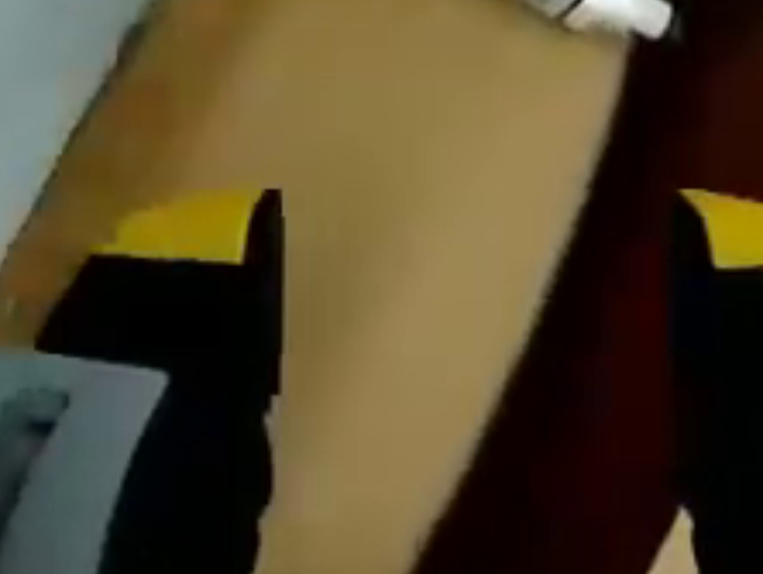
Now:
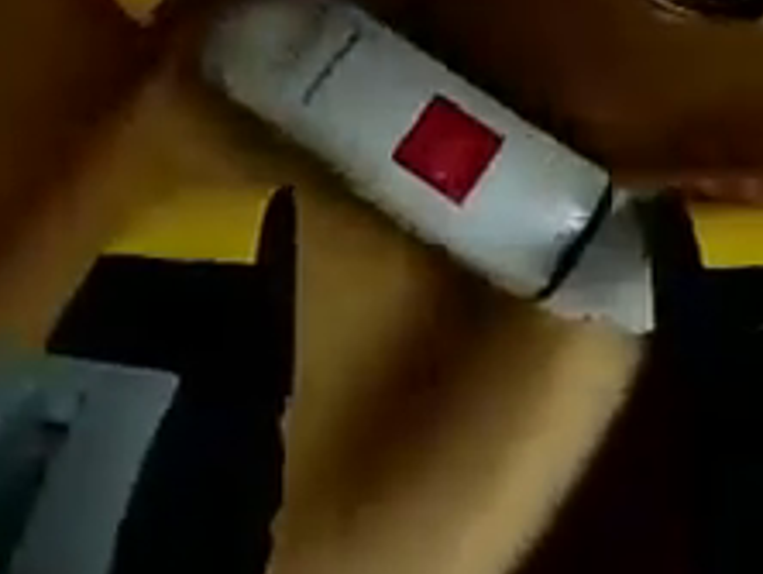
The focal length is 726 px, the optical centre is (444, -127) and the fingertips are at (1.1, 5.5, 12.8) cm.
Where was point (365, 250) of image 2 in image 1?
out of view
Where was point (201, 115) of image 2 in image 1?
out of view
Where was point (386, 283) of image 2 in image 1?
[469, 17]
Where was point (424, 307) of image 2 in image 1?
[491, 31]
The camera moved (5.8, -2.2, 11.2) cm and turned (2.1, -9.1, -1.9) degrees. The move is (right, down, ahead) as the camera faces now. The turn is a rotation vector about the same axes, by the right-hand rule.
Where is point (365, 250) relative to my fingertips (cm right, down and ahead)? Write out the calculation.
Same point in image 1: out of view, so can't triangulate
Estimated depth ≈ 13.8 cm
Right of the camera ≈ -1.7 cm
Down from the camera ≈ 8.0 cm
From the fingertips = (right, down, depth) − fingertips = (-1.7, 8.0, 13.8) − (1.1, 5.5, 12.8) = (-2.8, 2.5, 1.0) cm
Between the fingers? no
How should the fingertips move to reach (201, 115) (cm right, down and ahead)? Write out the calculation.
Same point in image 1: out of view, so can't triangulate
Estimated depth ≈ 14.9 cm
Right of the camera ≈ -5.4 cm
Down from the camera ≈ 5.4 cm
From the fingertips = (right, down, depth) − fingertips = (-5.4, 5.4, 14.9) − (1.1, 5.5, 12.8) = (-6.5, -0.1, 2.1) cm
Between the fingers? no
